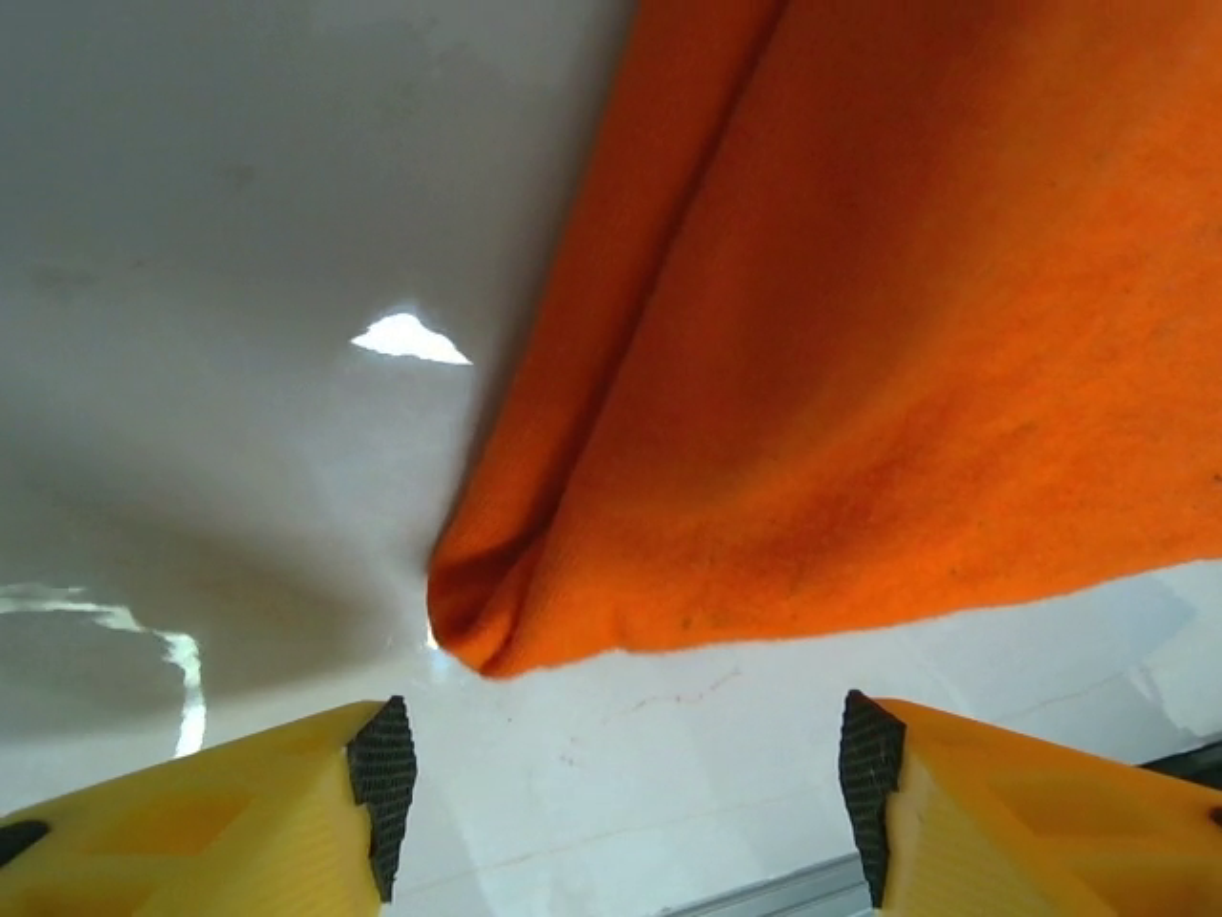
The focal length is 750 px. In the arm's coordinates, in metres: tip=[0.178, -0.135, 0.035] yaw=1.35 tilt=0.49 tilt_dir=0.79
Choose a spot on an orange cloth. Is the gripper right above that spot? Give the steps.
Orange cloth: pixel (871, 363)
Where the gripper would land: (582, 652)
Offset right in the image ≈ 0.036 m
Offset up in the image ≈ 0.040 m
Image right, in the arm's axes = (cos(yaw), sin(yaw)) = (cos(1.35), sin(1.35)) = (0.219, 0.976)
Image up, in the arm's axes = (-sin(yaw), cos(yaw)) = (-0.976, 0.219)
Move = offset right × image right + offset up × image up = 0.036 × (0.219, 0.976) + 0.040 × (-0.976, 0.219) = (-0.031, 0.044) m
Goal = tip + move = (0.178, -0.135) + (-0.031, 0.044) = (0.147, -0.091) m
Distance to move = √((-0.031)² + 0.044²) = 0.054 m
Lined up (within 0.02 m)? 0.054 ≥ 0.02, so no
